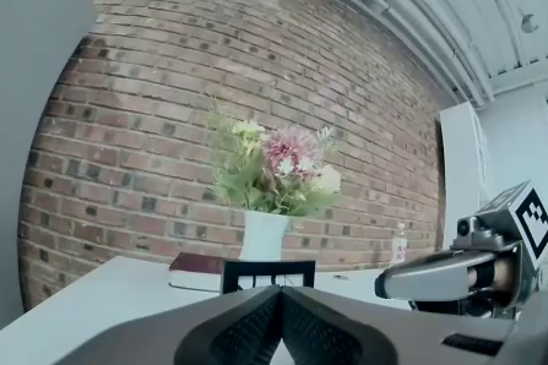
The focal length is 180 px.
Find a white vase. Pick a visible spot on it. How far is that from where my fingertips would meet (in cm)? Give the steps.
Where the fingertips would meet: at (297, 271), depth ≈ 11.0 cm
White vase: at (264, 234), depth ≈ 21.1 cm
Ahead = object depth - fingertip depth = 21.1 - 11.0 = 10.1 cm
Right of the fingertips ≈ -3.2 cm
Down from the fingertips ≈ 0.3 cm
Total distance = sqrt(ahead^2 + right^2 + down^2) = sqrt(10.1^2 + (-3.2)^2 + 0.3^2) = 10.6 cm
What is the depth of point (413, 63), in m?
1.255
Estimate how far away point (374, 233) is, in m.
0.832
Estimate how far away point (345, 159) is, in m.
0.782
